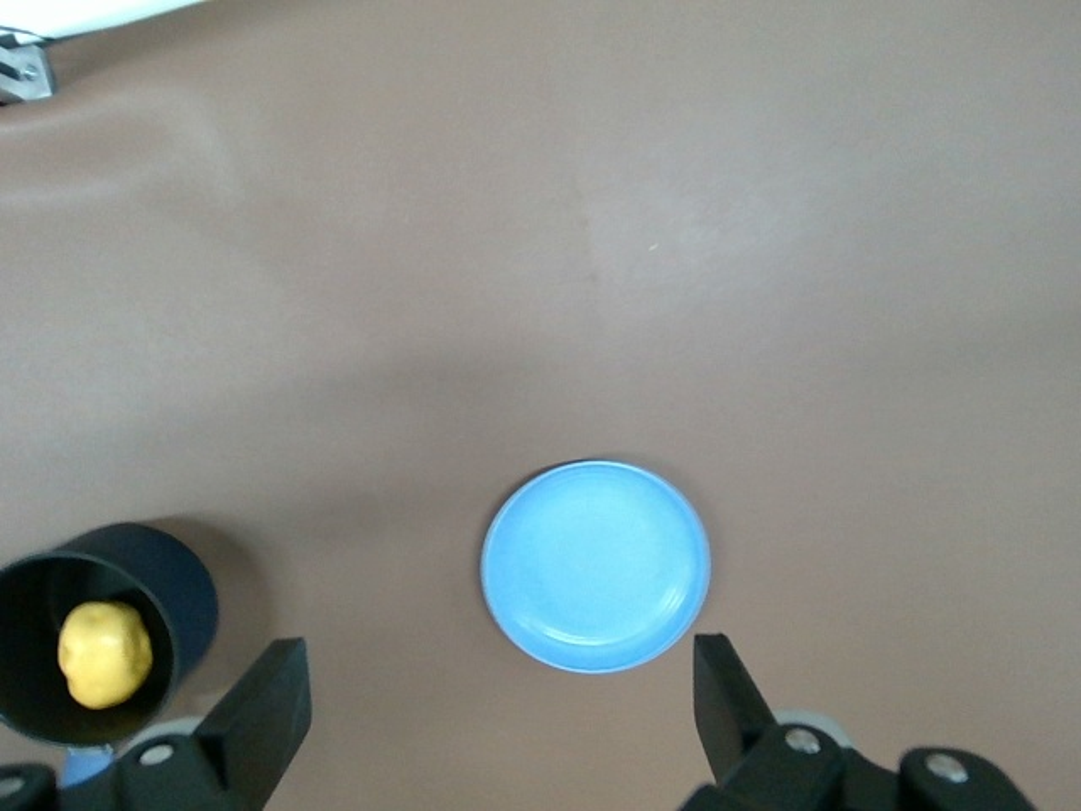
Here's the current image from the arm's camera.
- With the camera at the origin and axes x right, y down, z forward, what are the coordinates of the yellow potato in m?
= [-0.373, 0.209, 0.548]
